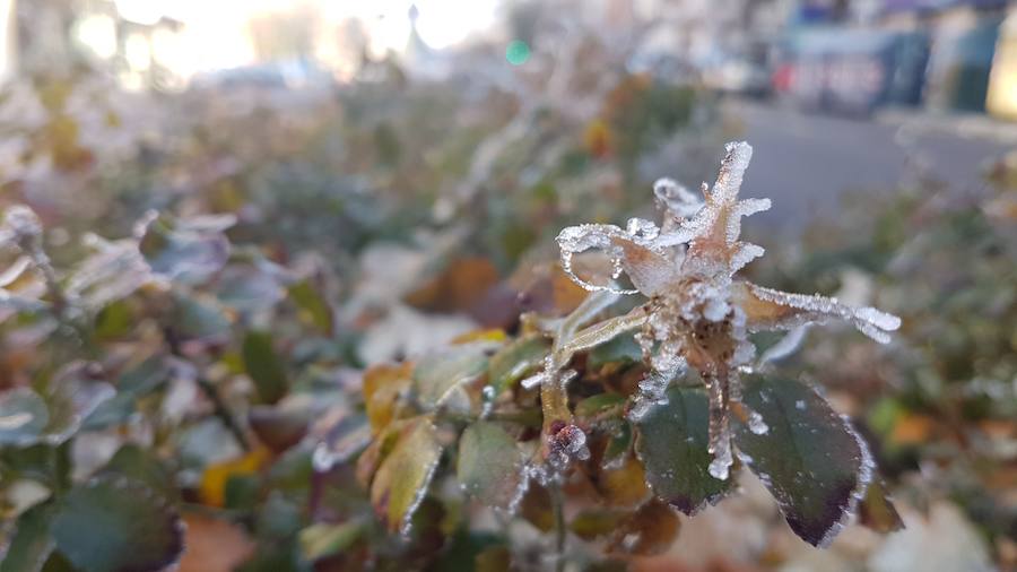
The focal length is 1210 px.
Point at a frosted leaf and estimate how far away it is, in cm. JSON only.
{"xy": [820, 313], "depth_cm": 19.6}
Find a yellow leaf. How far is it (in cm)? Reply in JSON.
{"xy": [226, 473], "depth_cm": 35.3}
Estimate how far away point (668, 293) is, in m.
0.20
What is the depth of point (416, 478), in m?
0.23
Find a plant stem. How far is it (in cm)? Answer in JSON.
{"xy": [213, 397], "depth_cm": 36.1}
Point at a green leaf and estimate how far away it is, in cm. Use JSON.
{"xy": [805, 456], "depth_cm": 21.1}
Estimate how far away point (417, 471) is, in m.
0.23
